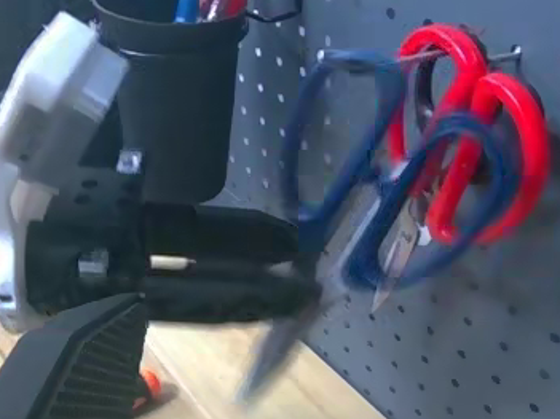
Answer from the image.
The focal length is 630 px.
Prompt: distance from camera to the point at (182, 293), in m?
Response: I'd estimate 0.228 m.

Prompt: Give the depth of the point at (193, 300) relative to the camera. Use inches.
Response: It's 9.0 in away.

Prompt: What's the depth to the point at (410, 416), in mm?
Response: The depth is 408 mm.

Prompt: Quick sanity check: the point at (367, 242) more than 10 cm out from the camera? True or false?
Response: True

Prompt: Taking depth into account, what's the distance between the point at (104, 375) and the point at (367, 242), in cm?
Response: Roughly 16.2 cm.

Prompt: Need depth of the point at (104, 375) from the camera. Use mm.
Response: About 84 mm from the camera.

